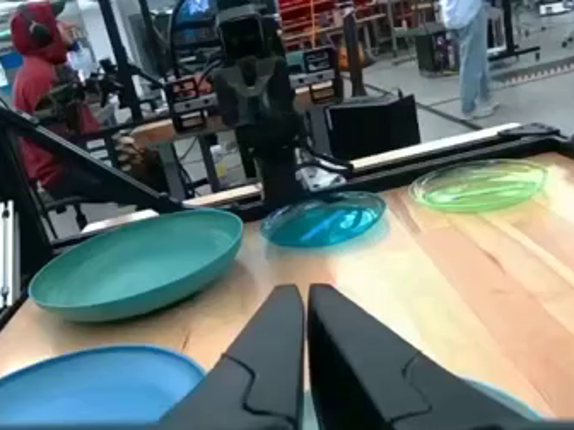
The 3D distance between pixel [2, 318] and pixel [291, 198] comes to 392 millimetres.
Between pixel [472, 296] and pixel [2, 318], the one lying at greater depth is pixel [2, 318].
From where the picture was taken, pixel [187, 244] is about 689 millimetres away.
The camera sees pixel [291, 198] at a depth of 759 millimetres.
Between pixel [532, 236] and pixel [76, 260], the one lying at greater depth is pixel [76, 260].
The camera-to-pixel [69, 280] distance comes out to 644 millimetres.
